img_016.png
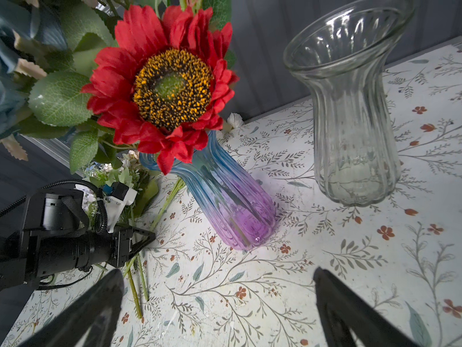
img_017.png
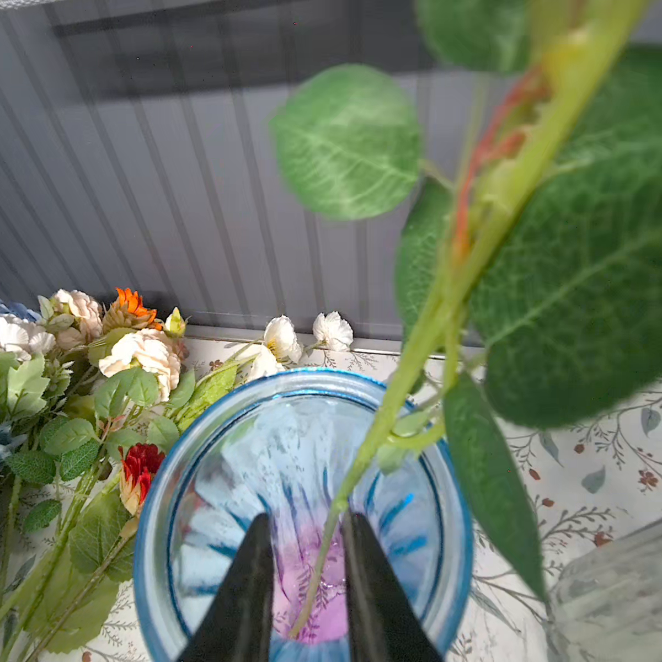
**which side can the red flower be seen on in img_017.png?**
Left

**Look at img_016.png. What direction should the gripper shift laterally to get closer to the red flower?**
Right

